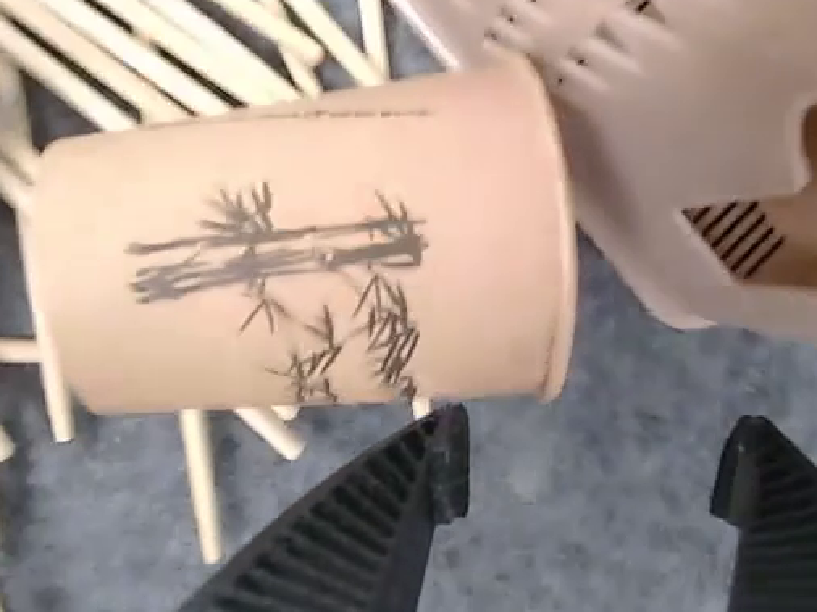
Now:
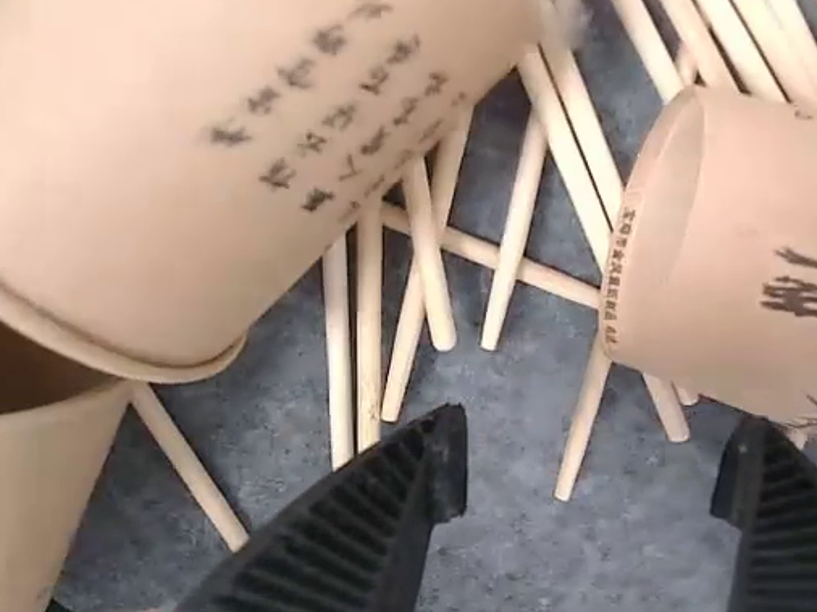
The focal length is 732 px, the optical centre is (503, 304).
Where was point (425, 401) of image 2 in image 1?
[32, 515]
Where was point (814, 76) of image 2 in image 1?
[278, 87]
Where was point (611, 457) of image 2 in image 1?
[254, 501]
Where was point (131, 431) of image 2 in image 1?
out of view
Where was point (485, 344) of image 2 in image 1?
[57, 435]
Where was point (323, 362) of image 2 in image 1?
out of view
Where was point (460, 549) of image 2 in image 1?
out of view
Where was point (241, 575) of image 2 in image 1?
on the gripper
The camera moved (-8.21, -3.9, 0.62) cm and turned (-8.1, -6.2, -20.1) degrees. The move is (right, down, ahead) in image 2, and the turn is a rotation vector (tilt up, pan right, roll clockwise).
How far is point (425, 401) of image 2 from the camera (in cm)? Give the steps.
In image 1: (32, 515)
Lens distortion: small
With the camera's turn undone = (32, 515) rotated by (8.1, 6.2, 20.1) degrees = (119, 253)
Shift in x = 119 - 425 = -306 px
Pixels from centre = 119 - 503 = -384 px
Depth = (focal length * move right - pixels from centre * move ahead) / shift = (732 * (-8.21) - (-384) * 0.62) / (-306) = (-6009.72 - (-238.08)) / (-306) = -5771.64 / (-306) = 18.9 cm
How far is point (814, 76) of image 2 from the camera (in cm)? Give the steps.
In image 1: (278, 87)
Lens distortion: small
With the camera's turn undone = (278, 87) rotated by (8.1, 6.2, 20.1) degrees = (459, -78)
Shift in x = 459 - 814 = -355 px
Pixels from centre = 459 - 503 = -44 px
Depth = (focal length * move right - pixels from centre * move ahead) / shift = (732 * (-8.21) - (-44) * 0.62) / (-355) = (-6009.72 - (-27.28)) / (-355) = -5982.44 / (-355) = 16.9 cm
